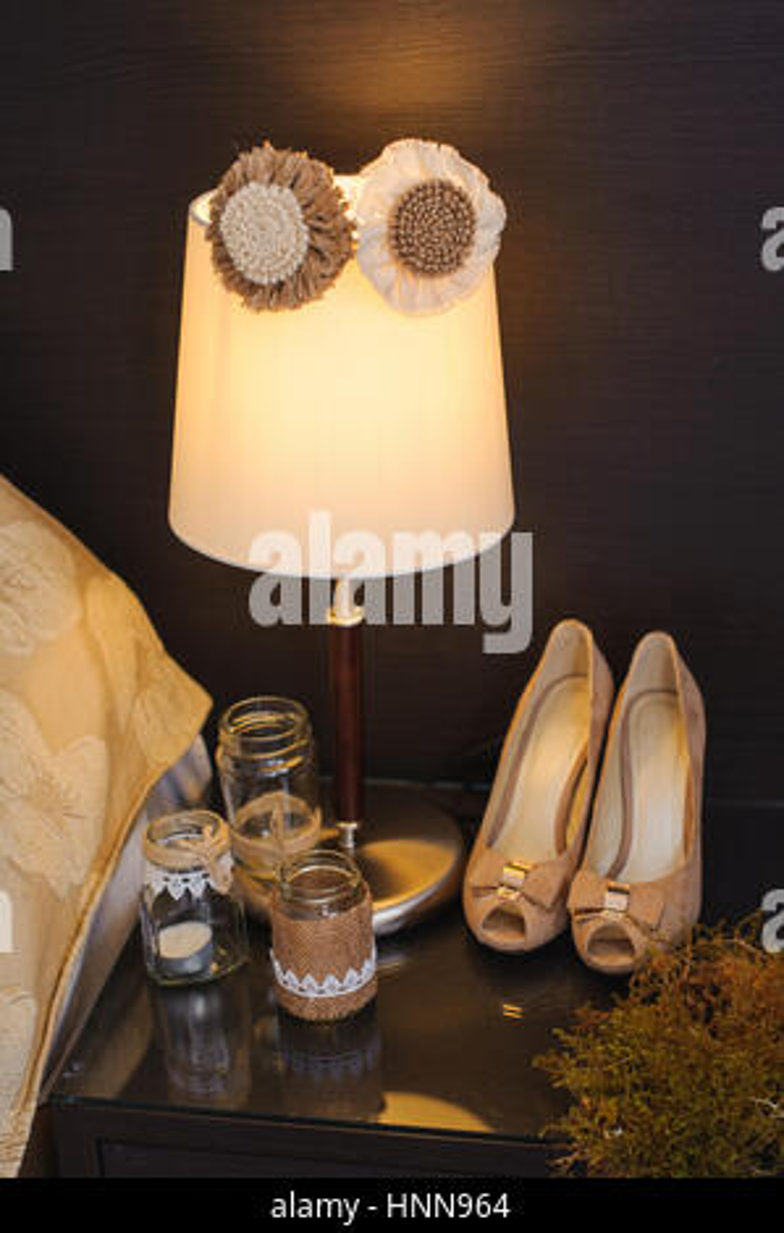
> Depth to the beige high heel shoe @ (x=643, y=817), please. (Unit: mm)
1289
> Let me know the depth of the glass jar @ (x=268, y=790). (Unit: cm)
129.3
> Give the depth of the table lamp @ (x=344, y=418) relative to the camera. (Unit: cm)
111.0
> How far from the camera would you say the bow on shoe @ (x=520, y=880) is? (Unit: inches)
48.4
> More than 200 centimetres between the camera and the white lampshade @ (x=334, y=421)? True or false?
False
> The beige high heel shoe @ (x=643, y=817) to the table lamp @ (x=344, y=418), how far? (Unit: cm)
35.3
